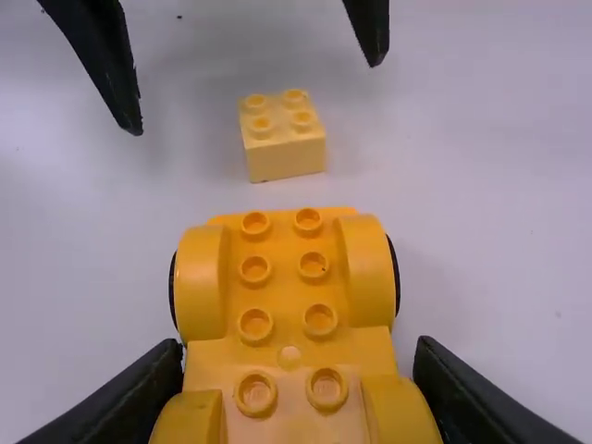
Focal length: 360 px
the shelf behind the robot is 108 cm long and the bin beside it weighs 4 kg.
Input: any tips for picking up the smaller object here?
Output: grip it gently by opposite sides
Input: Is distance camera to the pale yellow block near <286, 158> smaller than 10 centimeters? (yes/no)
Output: No
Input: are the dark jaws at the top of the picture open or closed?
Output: they're open
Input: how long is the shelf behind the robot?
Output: 108 cm
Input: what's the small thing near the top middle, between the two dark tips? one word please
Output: block
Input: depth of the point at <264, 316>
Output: The depth is 9.1 centimeters.
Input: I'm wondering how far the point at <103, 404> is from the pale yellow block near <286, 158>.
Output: Best guess: 10.7 centimeters.
